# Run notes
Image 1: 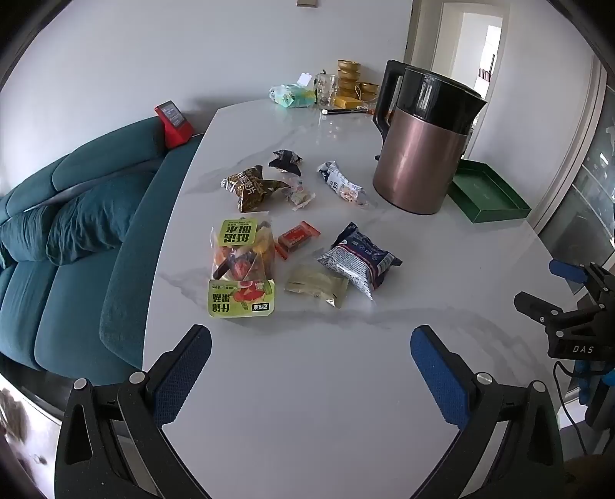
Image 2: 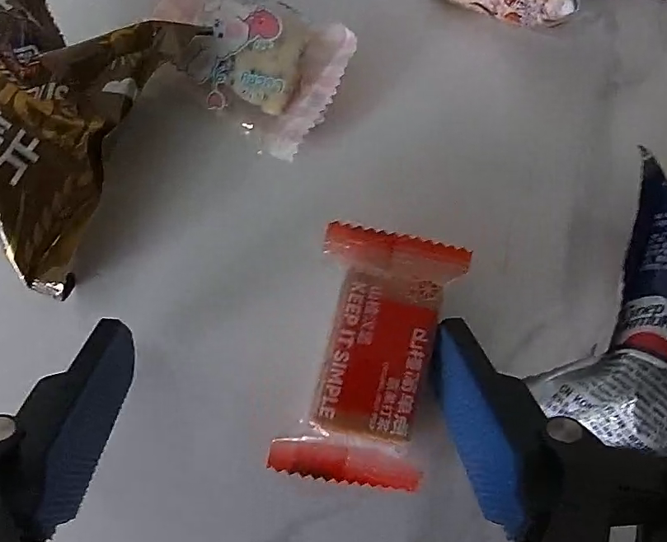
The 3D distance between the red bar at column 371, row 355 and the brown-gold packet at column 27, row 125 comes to 10 cm.
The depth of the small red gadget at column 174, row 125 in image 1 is 70 cm.
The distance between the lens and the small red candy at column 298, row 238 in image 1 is 30 cm.
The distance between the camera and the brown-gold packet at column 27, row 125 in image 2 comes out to 10 cm.
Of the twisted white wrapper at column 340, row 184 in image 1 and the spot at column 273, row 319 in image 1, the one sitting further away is the twisted white wrapper at column 340, row 184 in image 1.
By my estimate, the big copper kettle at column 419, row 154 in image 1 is 31 cm from the camera.
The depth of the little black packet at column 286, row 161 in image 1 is 40 cm.
